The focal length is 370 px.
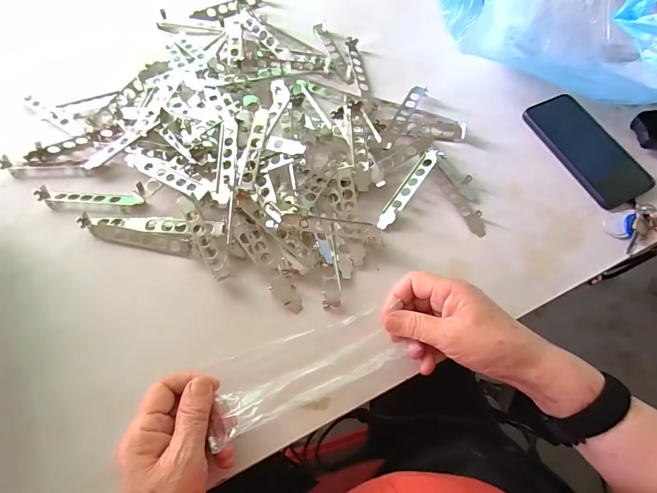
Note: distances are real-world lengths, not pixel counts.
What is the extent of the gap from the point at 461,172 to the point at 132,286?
0.407 meters

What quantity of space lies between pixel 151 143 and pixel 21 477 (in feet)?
1.206

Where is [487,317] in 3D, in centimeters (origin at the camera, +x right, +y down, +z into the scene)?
(13.4, 6.0, 31.5)

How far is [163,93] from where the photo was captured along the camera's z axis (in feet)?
1.622

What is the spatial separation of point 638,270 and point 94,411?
1.317 m

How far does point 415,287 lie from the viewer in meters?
0.354

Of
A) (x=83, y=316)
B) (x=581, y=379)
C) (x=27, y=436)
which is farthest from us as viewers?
(x=83, y=316)

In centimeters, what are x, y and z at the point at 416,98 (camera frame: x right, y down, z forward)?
(11.8, -19.9, 50.3)

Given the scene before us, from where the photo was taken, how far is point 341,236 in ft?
1.383

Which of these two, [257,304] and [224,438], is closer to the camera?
[224,438]

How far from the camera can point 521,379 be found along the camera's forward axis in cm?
30.5

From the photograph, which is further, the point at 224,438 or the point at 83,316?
the point at 83,316

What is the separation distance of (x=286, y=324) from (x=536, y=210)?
1.057ft

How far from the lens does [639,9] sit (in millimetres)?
410

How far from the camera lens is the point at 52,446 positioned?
1.118ft

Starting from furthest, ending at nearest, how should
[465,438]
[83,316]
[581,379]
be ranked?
[465,438] → [83,316] → [581,379]

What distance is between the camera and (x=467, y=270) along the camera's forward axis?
414 mm

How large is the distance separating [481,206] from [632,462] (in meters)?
0.270

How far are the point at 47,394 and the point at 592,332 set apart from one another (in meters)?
1.180

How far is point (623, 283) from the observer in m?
1.090

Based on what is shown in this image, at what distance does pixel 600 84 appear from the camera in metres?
0.474

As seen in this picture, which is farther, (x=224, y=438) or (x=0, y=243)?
(x=0, y=243)

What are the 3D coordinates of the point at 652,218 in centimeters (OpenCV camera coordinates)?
(37.0, -3.2, 42.8)
